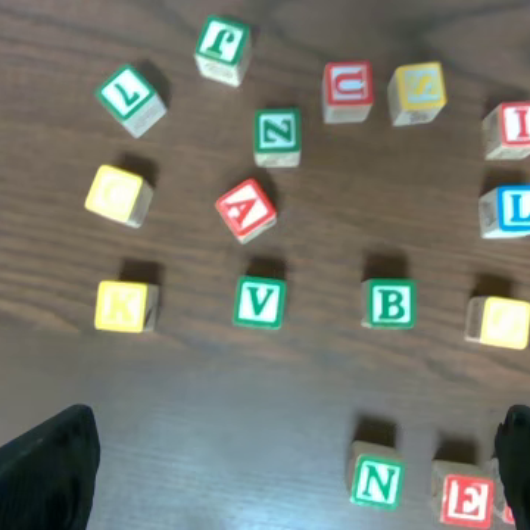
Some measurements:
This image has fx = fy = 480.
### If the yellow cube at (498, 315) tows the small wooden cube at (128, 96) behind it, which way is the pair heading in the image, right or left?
right

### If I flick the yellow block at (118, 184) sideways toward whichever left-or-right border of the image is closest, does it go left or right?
left

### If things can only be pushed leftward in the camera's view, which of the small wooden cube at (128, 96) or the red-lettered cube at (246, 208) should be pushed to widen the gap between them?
the small wooden cube

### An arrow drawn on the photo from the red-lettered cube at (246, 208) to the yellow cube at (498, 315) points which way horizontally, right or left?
right

